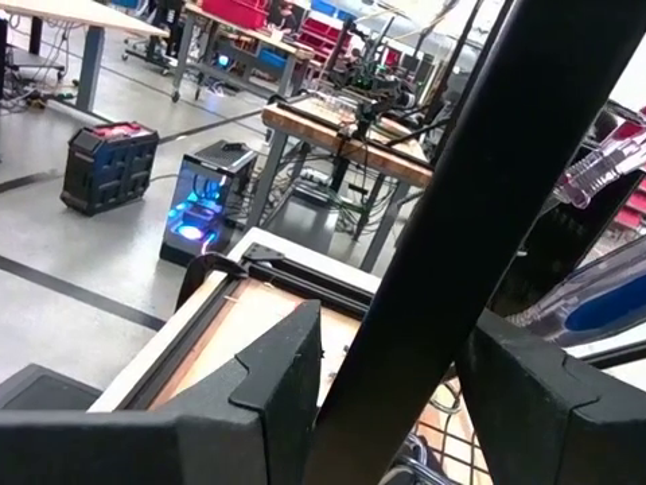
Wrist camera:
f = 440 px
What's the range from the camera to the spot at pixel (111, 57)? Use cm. 458.9 cm
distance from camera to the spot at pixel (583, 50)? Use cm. 6.8 cm
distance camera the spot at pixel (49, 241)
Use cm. 183.1 cm
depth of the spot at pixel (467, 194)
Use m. 0.079 m
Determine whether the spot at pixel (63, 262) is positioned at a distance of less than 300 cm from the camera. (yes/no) yes
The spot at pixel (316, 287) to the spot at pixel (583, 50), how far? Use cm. 64.7 cm
